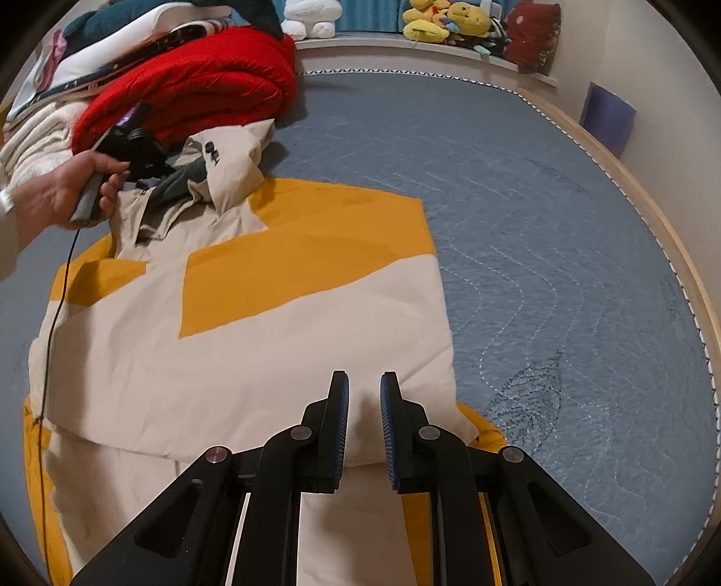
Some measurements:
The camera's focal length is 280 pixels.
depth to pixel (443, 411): 17.7 centimetres
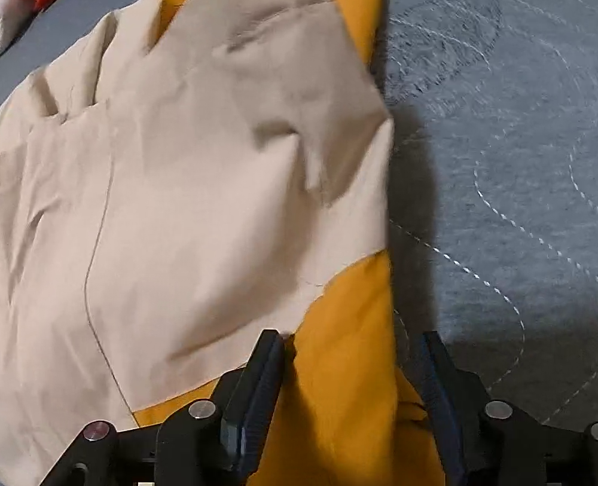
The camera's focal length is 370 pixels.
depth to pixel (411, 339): 15.3 centimetres
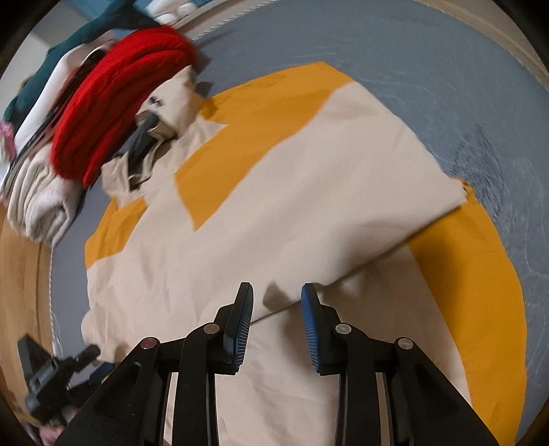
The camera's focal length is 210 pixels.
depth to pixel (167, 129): 27.4 centimetres
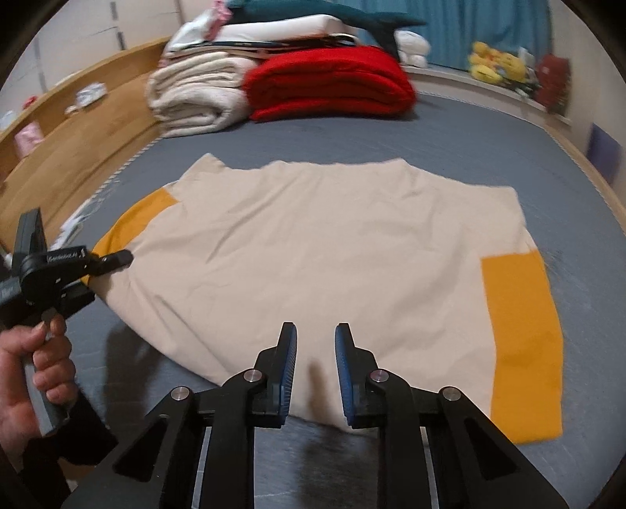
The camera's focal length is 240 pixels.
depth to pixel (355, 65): 53.2 centimetres
